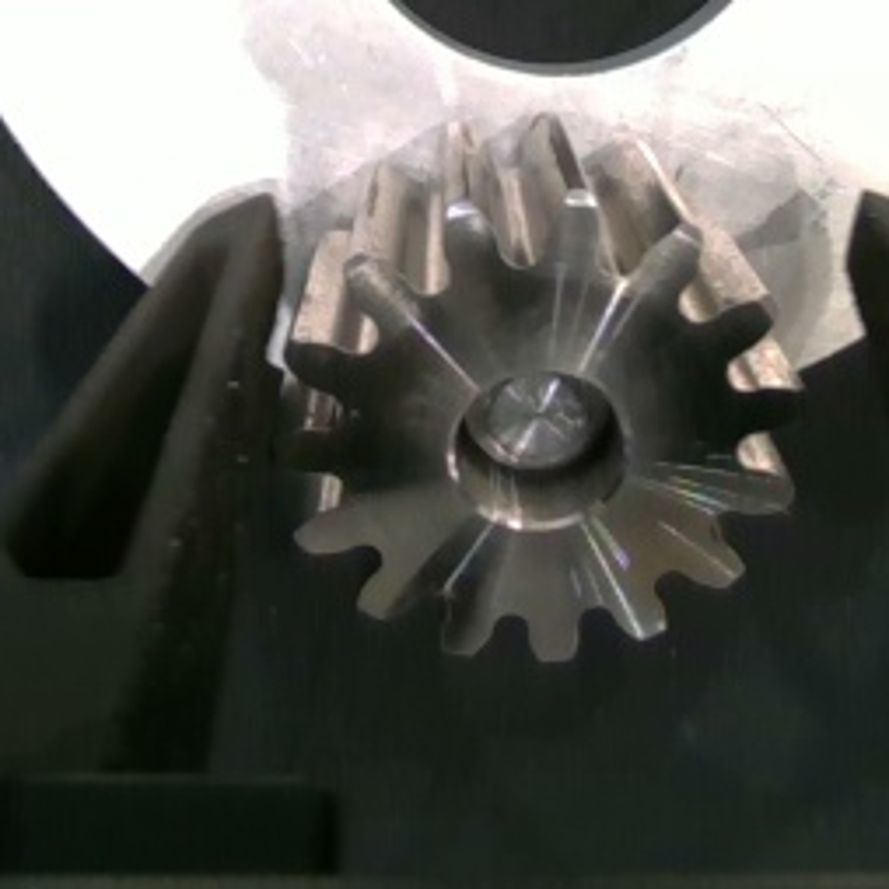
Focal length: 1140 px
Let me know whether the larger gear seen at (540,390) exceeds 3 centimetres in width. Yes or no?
Yes.

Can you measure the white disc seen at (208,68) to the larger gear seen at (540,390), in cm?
About 5.1 centimetres.

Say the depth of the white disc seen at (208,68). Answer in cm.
About 12.4 centimetres.

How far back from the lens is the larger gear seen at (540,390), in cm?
About 10.8 centimetres.

